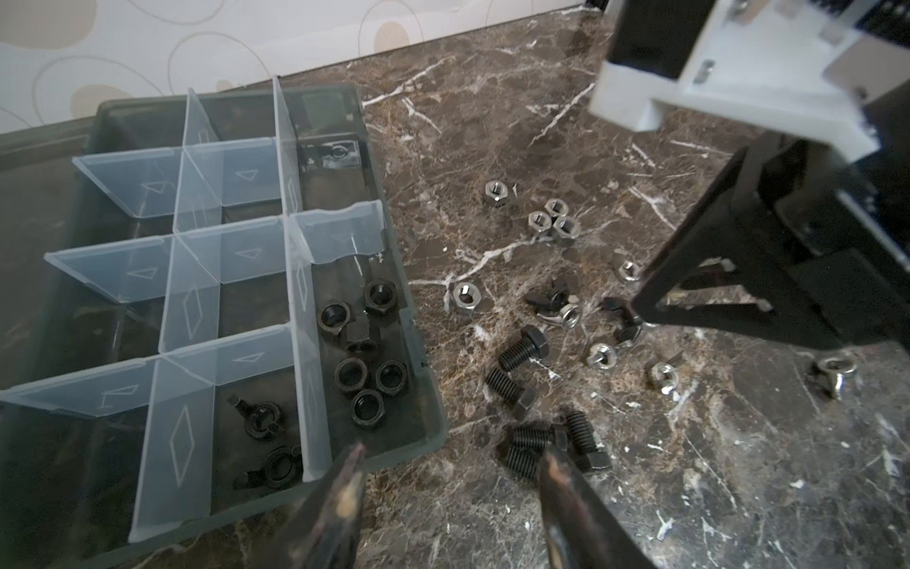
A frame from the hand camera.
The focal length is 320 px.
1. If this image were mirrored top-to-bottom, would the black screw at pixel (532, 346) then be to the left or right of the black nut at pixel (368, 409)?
right
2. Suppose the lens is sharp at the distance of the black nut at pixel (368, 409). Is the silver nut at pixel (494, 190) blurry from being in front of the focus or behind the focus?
behind the focus
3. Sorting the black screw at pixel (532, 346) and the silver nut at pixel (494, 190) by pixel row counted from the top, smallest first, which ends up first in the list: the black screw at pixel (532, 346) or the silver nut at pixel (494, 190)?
the silver nut
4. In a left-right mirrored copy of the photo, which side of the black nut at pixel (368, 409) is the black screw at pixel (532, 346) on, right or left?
left
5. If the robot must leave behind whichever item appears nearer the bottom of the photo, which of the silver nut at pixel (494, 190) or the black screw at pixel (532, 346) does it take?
the silver nut
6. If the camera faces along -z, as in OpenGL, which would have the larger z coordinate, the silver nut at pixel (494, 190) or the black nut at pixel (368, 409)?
the black nut
